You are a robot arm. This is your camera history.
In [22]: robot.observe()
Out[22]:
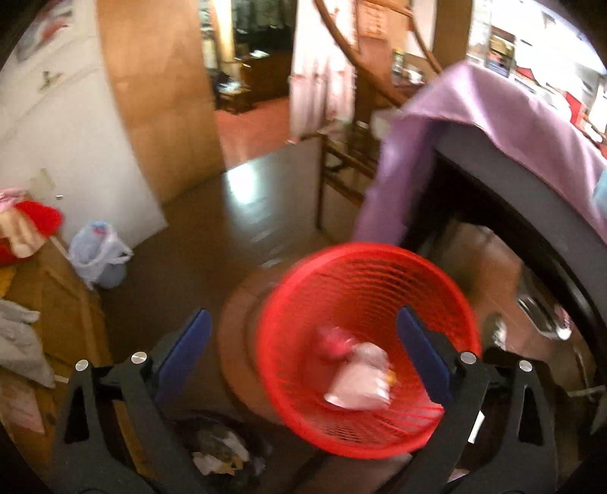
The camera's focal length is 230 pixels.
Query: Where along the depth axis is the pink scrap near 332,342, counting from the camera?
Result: Roughly 0.300 m.
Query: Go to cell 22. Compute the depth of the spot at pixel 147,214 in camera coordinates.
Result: Roughly 0.928 m.
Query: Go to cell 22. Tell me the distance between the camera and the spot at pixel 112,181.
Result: Roughly 0.710 m.
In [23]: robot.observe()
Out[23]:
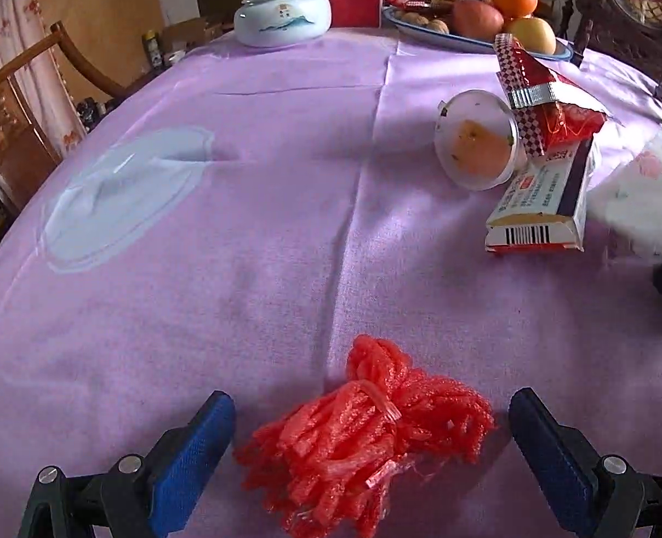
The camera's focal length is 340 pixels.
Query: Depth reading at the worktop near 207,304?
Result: Roughly 0.141 m.
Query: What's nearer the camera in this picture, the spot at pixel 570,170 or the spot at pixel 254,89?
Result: The spot at pixel 570,170.
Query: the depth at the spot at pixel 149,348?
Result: Roughly 0.130 m.
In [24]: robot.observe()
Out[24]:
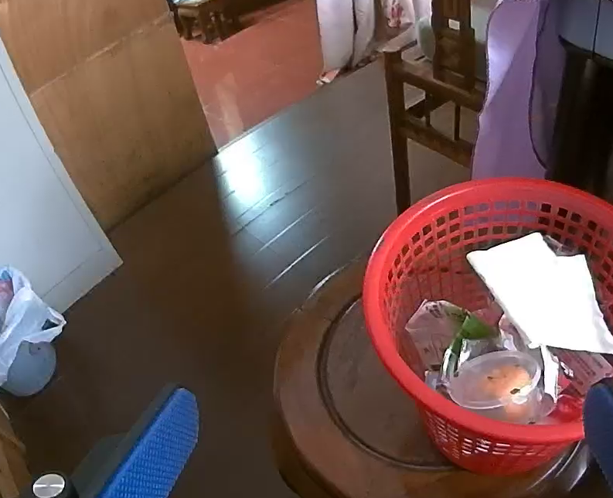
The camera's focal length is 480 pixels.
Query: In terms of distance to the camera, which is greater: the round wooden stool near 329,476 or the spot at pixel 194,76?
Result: The spot at pixel 194,76.
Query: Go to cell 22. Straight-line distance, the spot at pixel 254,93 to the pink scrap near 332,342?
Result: Roughly 3.143 m.
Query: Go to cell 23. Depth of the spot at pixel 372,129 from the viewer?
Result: Roughly 0.216 m.
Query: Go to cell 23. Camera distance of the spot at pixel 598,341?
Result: Roughly 0.110 m.
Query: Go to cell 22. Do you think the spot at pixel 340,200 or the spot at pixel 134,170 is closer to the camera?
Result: The spot at pixel 134,170.
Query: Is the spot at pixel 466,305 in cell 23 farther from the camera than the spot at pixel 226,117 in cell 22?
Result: No.
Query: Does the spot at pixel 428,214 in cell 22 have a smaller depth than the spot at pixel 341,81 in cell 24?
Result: Yes.
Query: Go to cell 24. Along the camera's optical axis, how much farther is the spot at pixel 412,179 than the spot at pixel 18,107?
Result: Roughly 0.364 m.
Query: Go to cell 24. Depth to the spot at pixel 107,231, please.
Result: Roughly 1.407 m.
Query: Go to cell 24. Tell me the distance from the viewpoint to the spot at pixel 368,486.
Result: Roughly 0.384 m.
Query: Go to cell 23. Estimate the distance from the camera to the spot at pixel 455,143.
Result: Roughly 0.174 m.
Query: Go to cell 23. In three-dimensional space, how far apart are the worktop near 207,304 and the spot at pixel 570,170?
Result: Roughly 0.181 m.
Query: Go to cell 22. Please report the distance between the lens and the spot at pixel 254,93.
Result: Roughly 2.545 m.
